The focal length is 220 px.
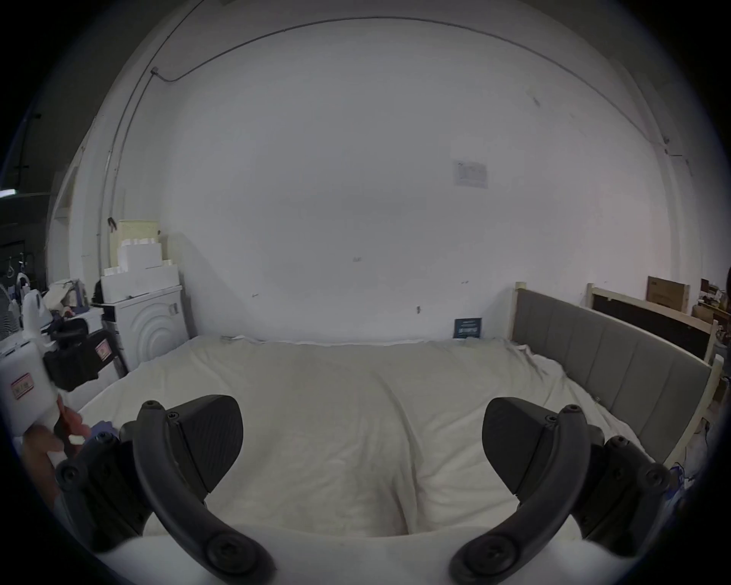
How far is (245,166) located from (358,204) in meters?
0.800

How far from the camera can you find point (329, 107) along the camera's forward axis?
1011mm

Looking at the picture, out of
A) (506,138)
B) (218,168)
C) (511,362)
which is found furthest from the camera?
(218,168)

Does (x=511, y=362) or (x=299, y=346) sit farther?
(x=299, y=346)

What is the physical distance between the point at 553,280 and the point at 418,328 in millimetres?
1019

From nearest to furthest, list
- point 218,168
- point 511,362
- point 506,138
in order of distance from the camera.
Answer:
point 511,362
point 506,138
point 218,168

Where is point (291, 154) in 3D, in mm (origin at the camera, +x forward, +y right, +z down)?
(1079, -442, -831)

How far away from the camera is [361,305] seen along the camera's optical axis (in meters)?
1.212

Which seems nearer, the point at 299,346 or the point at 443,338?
the point at 299,346

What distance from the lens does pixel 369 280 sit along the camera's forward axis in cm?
118.8

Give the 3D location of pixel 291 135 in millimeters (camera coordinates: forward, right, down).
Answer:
(1054, -454, -971)

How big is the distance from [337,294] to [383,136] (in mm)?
962

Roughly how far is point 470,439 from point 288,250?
1214mm

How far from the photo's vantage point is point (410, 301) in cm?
119.5

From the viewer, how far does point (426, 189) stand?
3.567ft

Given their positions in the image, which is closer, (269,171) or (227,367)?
(227,367)

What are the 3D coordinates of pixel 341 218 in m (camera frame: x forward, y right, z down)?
(1.138, -0.133, -0.407)

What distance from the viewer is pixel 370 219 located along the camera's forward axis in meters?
1.132

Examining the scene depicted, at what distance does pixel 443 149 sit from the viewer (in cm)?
103.5

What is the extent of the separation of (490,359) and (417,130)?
130.4 centimetres

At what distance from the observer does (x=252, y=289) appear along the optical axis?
1.238 m

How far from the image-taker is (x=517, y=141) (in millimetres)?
969

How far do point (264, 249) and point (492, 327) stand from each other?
57.84 inches
